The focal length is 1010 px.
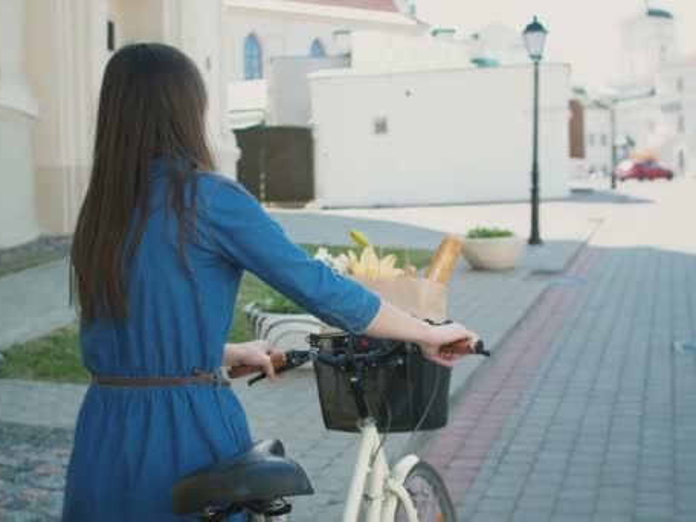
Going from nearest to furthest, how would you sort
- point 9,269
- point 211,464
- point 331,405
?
point 211,464 < point 331,405 < point 9,269

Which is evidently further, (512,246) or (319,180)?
(319,180)

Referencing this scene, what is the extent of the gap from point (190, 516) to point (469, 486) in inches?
137

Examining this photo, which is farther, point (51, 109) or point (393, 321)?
point (51, 109)

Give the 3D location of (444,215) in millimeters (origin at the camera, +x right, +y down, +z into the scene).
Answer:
(2814, -1307, 29404)

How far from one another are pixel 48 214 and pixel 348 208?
20.5 metres

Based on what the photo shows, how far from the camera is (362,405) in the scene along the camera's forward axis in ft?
8.56

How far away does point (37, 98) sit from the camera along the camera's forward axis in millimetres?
15730

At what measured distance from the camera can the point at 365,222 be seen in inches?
1043

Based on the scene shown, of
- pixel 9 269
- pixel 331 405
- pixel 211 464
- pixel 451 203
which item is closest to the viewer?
pixel 211 464

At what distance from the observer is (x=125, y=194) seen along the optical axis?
84.6 inches

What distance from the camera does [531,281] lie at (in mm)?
13992

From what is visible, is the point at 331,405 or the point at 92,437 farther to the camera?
the point at 331,405

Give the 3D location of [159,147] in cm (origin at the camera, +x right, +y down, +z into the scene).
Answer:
(-40, -24, 218)

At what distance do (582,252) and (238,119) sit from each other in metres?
24.9

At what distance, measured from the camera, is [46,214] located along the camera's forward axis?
15.6 m

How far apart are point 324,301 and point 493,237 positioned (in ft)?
42.4

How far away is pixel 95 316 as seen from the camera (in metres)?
2.19

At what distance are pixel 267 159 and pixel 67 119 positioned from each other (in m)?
20.2

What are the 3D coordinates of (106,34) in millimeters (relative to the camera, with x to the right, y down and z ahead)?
(-3966, -3717, 16722)

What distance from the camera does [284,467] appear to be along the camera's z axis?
2.08 m

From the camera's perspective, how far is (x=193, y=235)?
6.91 ft

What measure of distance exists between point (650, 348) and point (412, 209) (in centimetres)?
2428
